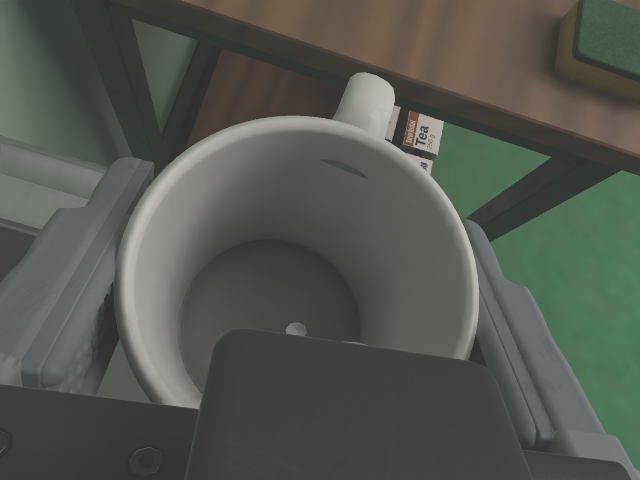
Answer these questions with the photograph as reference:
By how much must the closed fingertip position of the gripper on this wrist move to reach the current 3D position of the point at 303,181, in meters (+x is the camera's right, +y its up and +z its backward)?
(0.002, 0.014, 0.004)

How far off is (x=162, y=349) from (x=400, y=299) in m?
0.070

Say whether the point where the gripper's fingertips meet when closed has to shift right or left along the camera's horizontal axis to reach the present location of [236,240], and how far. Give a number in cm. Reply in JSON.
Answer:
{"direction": "left", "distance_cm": 2.5}

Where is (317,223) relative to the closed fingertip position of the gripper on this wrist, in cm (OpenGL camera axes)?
(0.6, 0.3, -2.5)

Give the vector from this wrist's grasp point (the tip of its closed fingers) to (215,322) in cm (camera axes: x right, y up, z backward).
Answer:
(-3.2, -3.4, -3.7)

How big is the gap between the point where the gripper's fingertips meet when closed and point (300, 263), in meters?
0.051

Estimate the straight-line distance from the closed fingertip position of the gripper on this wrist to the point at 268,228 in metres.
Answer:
0.038

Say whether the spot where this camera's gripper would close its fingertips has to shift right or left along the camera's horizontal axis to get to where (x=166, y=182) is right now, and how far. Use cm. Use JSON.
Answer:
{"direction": "left", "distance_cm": 2.7}

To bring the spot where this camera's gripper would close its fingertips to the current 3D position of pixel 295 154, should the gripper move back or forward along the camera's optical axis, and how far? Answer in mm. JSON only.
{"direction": "back", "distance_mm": 21}

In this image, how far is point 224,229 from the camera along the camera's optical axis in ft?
0.583

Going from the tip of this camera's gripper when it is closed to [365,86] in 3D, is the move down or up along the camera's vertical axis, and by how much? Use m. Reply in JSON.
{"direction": "up", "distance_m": 0.039}

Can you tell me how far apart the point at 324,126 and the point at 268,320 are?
0.312ft

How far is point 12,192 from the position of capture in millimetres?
234

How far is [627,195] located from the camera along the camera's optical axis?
1344mm

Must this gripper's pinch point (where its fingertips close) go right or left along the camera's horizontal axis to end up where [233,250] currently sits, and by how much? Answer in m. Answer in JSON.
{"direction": "left", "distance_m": 0.027}

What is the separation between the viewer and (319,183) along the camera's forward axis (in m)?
0.154

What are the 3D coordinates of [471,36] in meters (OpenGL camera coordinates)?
(0.126, 0.169, -0.441)

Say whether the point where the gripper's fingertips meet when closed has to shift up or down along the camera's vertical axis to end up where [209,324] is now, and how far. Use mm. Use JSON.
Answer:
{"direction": "down", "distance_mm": 34}

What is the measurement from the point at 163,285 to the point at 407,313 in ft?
0.231

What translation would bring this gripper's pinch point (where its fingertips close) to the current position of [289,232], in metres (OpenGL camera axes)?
(-0.005, 0.000, -0.040)
